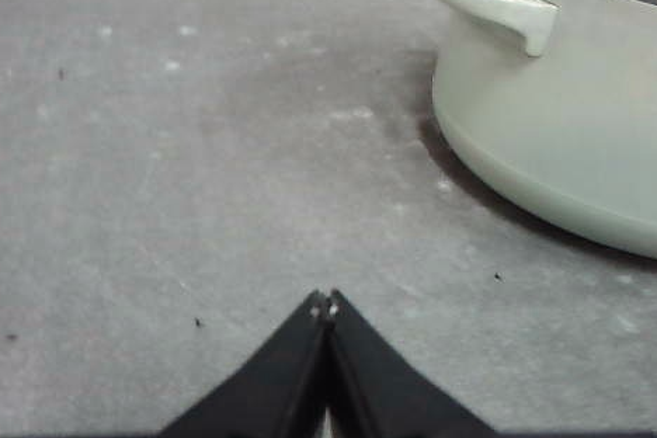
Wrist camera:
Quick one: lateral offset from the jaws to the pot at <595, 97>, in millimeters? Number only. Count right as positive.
121
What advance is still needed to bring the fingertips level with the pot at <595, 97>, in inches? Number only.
6.5
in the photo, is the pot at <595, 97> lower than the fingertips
no
